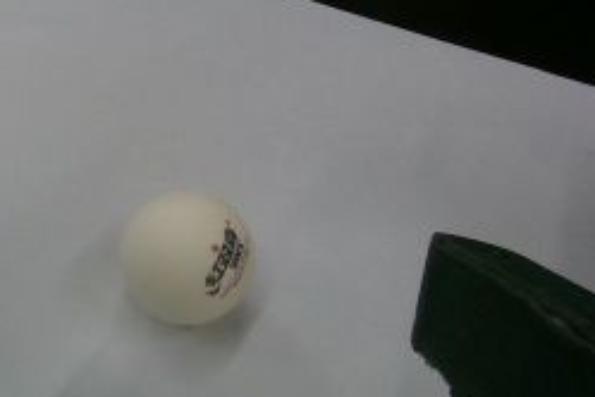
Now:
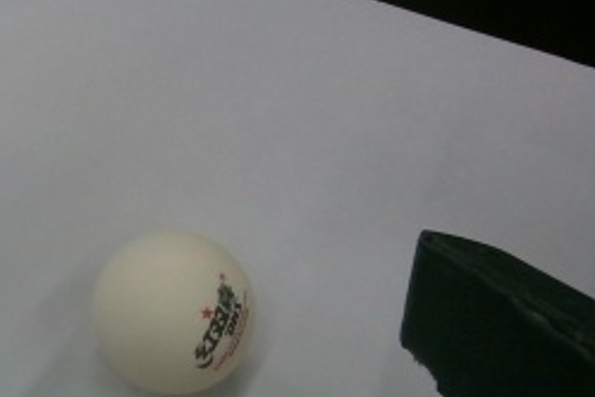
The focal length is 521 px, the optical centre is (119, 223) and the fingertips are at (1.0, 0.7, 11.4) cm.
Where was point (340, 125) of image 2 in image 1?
[334, 124]
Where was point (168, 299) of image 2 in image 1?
[181, 239]
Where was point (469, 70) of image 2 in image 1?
[453, 80]
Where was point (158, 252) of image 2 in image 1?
[174, 203]
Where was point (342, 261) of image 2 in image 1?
[337, 235]
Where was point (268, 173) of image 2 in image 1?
[269, 161]
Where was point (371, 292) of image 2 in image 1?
[363, 260]
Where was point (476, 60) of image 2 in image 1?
[460, 71]
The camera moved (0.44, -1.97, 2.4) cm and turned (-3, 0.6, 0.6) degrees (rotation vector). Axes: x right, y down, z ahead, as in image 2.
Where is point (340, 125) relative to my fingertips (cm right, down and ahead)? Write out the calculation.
Match in image 1: (334, 124)
Lens distortion: small
With the camera's turn undone = (334, 124) rotated by (3, -0.6, -0.6) degrees = (329, 94)
Disparity in y = 94 - 125 = -31 px
Pixels from centre = 94 - 223 = -129 px
Depth = (focal length * move down - pixels from centre * move ahead) / disparity = (521 * (-1.97) - (-129) * 2.4) / (-31) = (-1026.37 - (-309.6)) / (-31) = -716.77 / (-31) = 23.1 cm
Right of the camera = (x - centre x) * depth / focal length = (340 - 119) * 23.1 / 521 = 9.8 cm
Down from the camera = (y - centre y) * depth / focal length = (125 - 223) * 23.1 / 521 = -4.3 cm
Offset = (right, down, depth) - fingertips = (9.8, -4.3, 23.1) - (1.0, 0.7, 11.4) = (8.8, -5.0, 11.7) cm
Between the fingers? no
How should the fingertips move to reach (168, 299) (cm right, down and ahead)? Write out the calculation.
Match in image 1: (181, 239)
Lens distortion: small
With the camera's turn undone = (181, 239) rotated by (3, -0.6, -0.6) degrees = (175, 211)
Disparity in y = 211 - 299 = -88 px
Pixels from centre = 211 - 223 = -12 px
Depth = (focal length * move down - pixels from centre * move ahead) / disparity = (521 * (-1.97) - (-12) * 2.4) / (-88) = (-1026.37 - (-28.8)) / (-88) = -997.57 / (-88) = 11.3 cm
Right of the camera = (x - centre x) * depth / focal length = (168 - 119) * 11.3 / 521 = 1.1 cm
Down from the camera = (y - centre y) * depth / focal length = (299 - 223) * 11.3 / 521 = 1.6 cm
Offset = (right, down, depth) - fingertips = (1.1, 1.6, 11.3) - (1.0, 0.7, 11.4) = (0.1, 0.9, -0.1) cm
Between the fingers? yes
